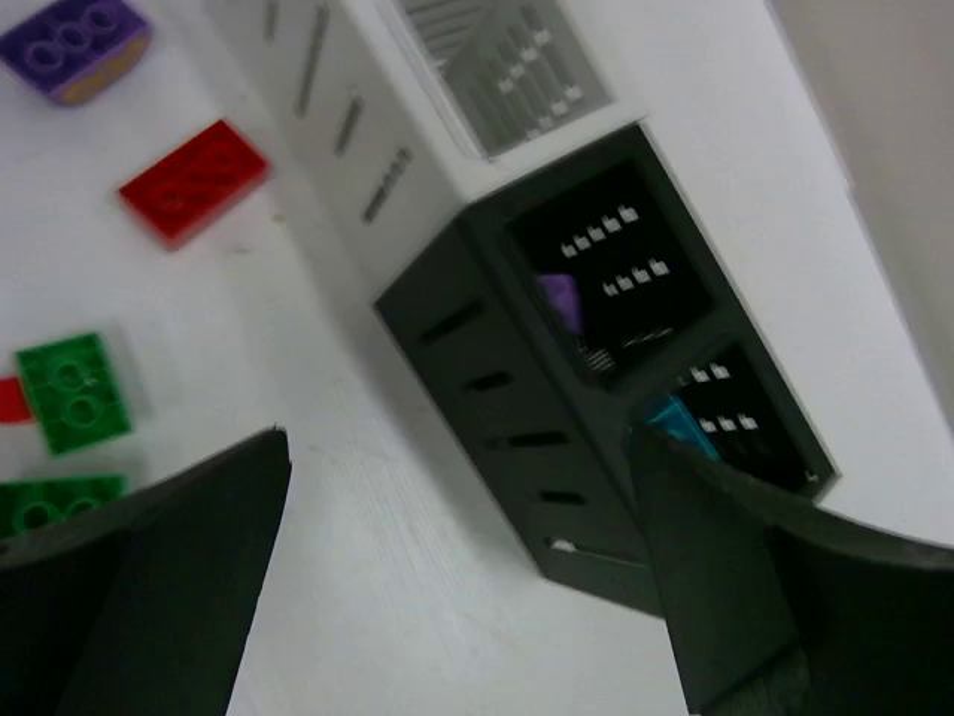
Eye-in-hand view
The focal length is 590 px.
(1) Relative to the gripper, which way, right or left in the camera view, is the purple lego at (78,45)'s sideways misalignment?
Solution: left
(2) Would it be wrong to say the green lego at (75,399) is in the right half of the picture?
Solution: yes
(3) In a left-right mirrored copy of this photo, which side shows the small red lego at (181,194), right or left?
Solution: right
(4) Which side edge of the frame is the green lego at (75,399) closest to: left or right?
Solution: left
